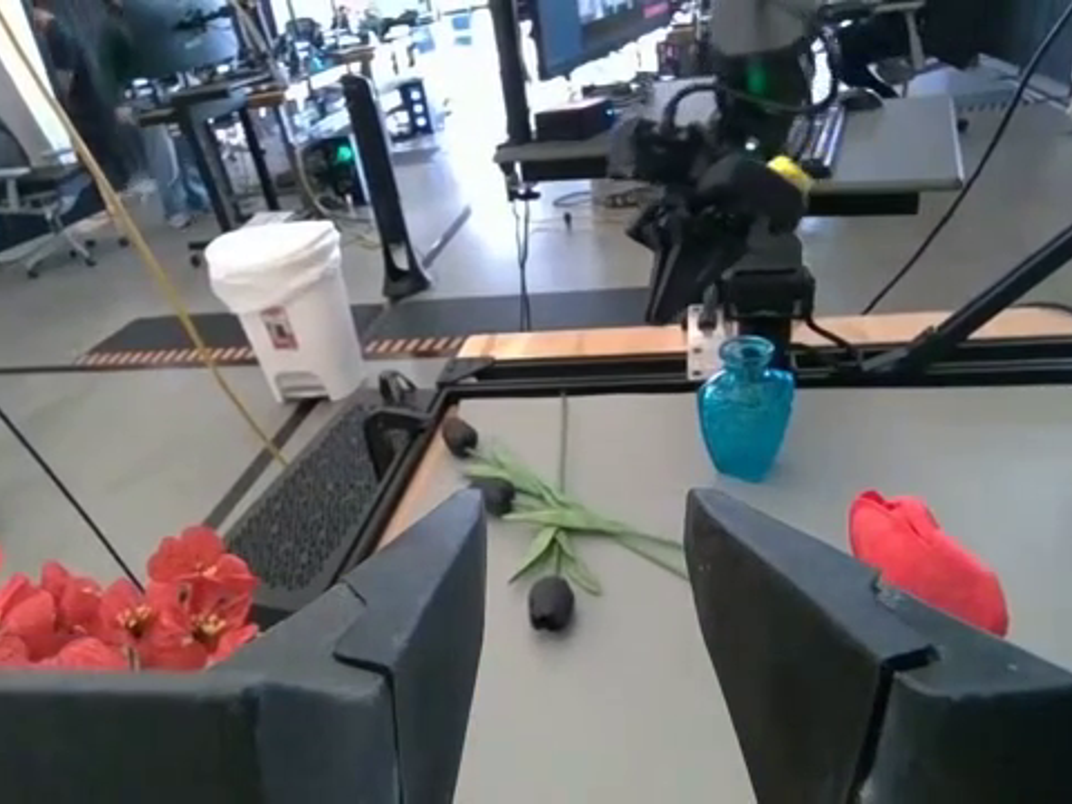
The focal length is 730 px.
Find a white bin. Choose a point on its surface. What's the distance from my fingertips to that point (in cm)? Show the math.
Where the fingertips would meet: at (588, 535), depth ≈ 11.0 cm
White bin: at (275, 260), depth ≈ 232.3 cm
Ahead = object depth - fingertip depth = 232.3 - 11.0 = 221.3 cm
Right of the fingertips ≈ -80.2 cm
Down from the fingertips ≈ -49.9 cm
Distance = √(ahead² + right² + down²) = √(221.3² + (-80.2)² + (-49.9)²) = 240.6 cm
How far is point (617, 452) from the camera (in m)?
0.729
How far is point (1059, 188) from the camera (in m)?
3.227
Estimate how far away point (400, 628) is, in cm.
6.5
